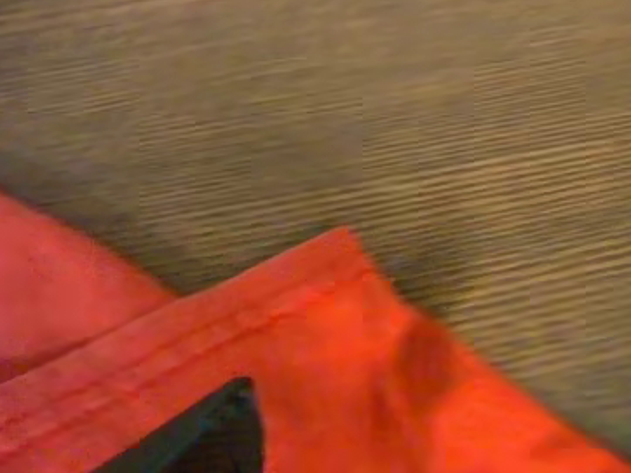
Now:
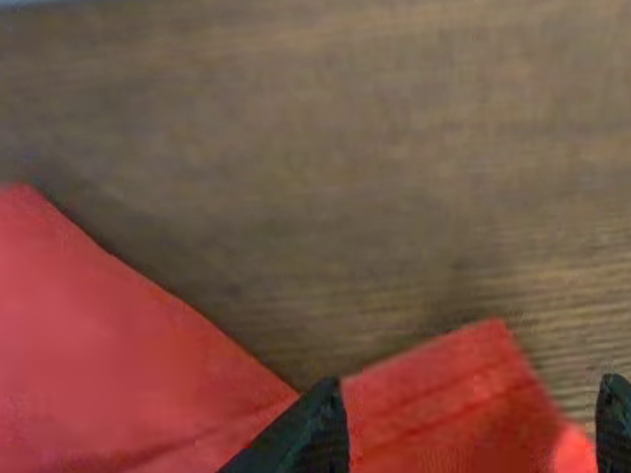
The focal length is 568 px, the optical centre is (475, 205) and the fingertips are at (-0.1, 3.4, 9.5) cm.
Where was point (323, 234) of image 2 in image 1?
[196, 169]
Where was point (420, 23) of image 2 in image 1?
out of view
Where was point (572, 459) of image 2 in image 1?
[407, 327]
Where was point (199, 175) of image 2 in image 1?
[81, 126]
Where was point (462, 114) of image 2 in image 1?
[312, 61]
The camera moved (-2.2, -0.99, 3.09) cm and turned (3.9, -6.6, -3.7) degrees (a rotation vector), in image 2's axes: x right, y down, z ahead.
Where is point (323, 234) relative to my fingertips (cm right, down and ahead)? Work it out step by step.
Match in image 1: (196, 169)
Lens distortion: small
Corrected for the turn = (196, 169) rotated by (-3.9, 6.6, 3.7) degrees = (275, 194)
Shift in x = 275 - 323 = -48 px
Pixels from centre = 275 - 475 = -200 px
Depth = (focal length * move right - pixels from centre * move ahead) / shift = (568 * (-2.2) - (-200) * 3.09) / (-48) = (-1249.6 - (-618)) / (-48) = -631.6 / (-48) = 13.2 cm
Right of the camera = (x - centre x) * depth / focal length = (323 - 475) * 13.2 / 568 = -3.5 cm
Down from the camera = (y - centre y) * depth / focal length = (234 - 205) * 13.2 / 568 = 0.7 cm
From the fingertips = (right, down, depth) - fingertips = (-3.5, 0.7, 13.2) - (-0.1, 3.4, 9.5) = (-3.4, -2.7, 3.7) cm
If I closed now, would that point be between the fingertips? no
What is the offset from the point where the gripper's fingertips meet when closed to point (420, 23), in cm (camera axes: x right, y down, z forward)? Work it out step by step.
Match in image 1: out of view, so can't triangulate
Depth by eye: about 14.2 cm
Right of the camera = (x - centre x) * depth / focal length = (420 - 475) * 14.2 / 568 = -1.4 cm
Down from the camera = (y - centre y) * depth / focal length = (23 - 205) * 14.2 / 568 = -4.5 cm
From the fingertips = (right, down, depth) - fingertips = (-1.4, -4.5, 14.2) - (-0.1, 3.4, 9.5) = (-1.3, -7.9, 4.7) cm
If I closed now, would that point be between the fingertips? no
